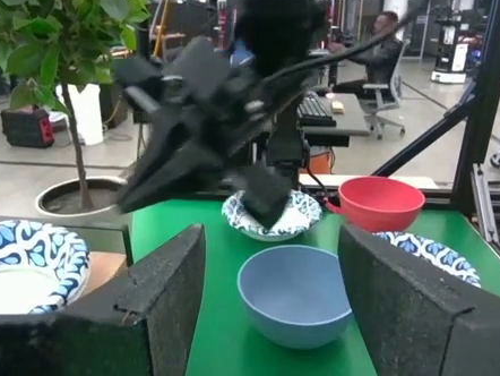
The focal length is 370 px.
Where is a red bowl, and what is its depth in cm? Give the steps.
Pixel: (378, 195)
Edges: (342, 185), (413, 221)
Size in pixels = sqrt((413 - 342)**2 + (221 - 185)**2) = 80 px
True size ~ 15.4 cm
Depth = focal length * true size / size in pixels = 370 * 15.4 / 80 = 71.2 cm
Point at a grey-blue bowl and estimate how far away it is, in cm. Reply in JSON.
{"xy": [290, 275], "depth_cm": 52.4}
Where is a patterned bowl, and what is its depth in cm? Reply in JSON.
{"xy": [6, 267], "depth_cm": 31.7}
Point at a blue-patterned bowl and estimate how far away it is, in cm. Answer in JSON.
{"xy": [454, 262], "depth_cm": 53.2}
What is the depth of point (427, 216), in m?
0.756
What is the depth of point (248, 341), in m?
0.453
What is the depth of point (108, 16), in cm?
39.2
